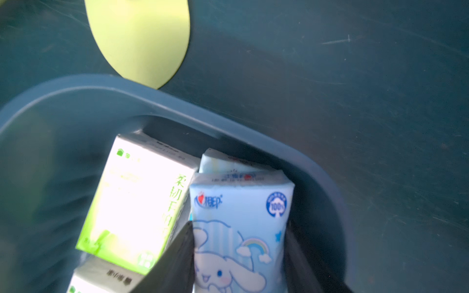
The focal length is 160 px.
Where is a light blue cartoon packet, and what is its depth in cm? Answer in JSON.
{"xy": [241, 204], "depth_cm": 7.3}
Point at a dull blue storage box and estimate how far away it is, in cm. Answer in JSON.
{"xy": [62, 122], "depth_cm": 7.6}
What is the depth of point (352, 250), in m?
0.074
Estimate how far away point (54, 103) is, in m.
0.068
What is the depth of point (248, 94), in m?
0.131
